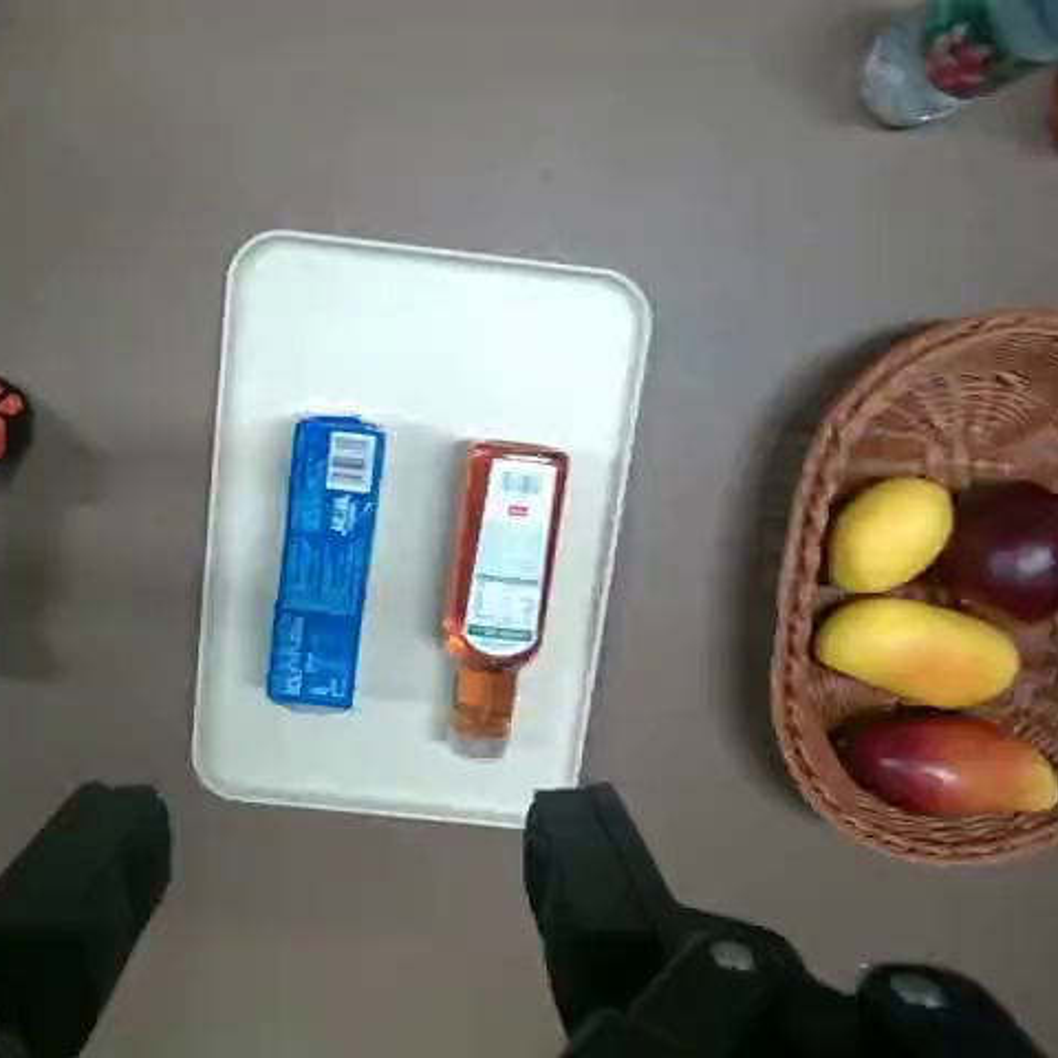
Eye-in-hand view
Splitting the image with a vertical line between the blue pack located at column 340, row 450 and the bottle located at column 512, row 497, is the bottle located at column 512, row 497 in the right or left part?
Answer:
right
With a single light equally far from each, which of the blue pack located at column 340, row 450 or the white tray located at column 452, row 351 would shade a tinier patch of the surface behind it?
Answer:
the blue pack
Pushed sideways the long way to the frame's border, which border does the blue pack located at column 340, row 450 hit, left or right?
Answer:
right
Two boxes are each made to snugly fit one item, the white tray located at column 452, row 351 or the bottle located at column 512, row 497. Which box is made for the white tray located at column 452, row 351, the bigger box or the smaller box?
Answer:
the bigger box
